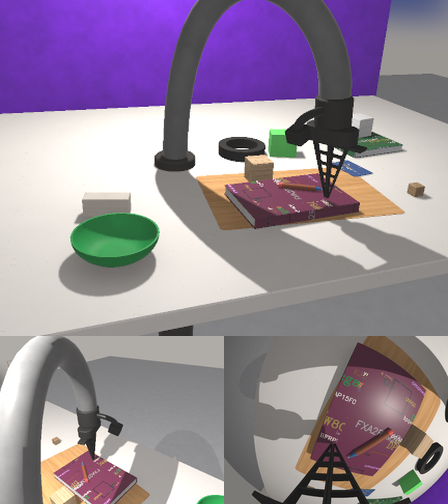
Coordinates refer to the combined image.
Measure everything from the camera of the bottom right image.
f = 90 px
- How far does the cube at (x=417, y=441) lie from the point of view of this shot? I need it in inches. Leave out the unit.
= 4.8
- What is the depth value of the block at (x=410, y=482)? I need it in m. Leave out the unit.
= 0.171
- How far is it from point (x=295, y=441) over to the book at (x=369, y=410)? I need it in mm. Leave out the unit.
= 149
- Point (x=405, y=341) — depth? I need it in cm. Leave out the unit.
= 9.5
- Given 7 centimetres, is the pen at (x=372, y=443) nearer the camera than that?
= No
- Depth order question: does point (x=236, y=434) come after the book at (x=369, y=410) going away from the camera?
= Yes
